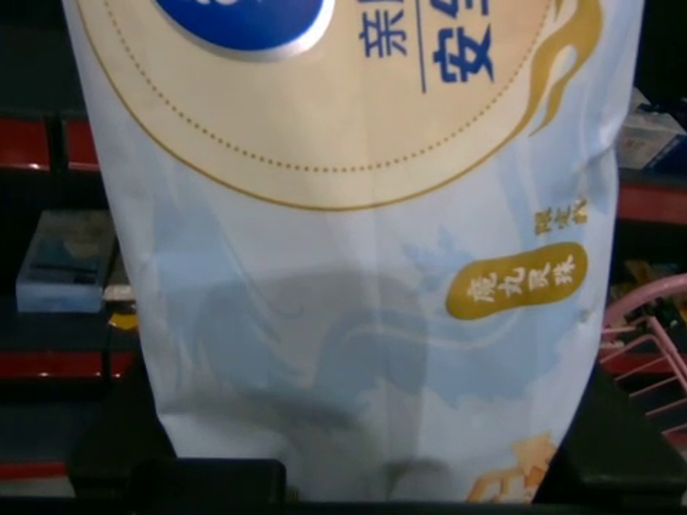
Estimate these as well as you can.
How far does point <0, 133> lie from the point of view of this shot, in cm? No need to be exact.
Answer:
Approximately 35 centimetres.
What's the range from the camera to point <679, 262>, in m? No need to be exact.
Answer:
The depth is 1.16 metres.
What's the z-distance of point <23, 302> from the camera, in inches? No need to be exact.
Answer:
About 26 inches from the camera.
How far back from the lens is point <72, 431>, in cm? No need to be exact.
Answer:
It's 94 centimetres away.
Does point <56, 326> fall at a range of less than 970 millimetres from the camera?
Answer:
yep
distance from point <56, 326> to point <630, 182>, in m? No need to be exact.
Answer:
Somewhere around 0.79 metres.
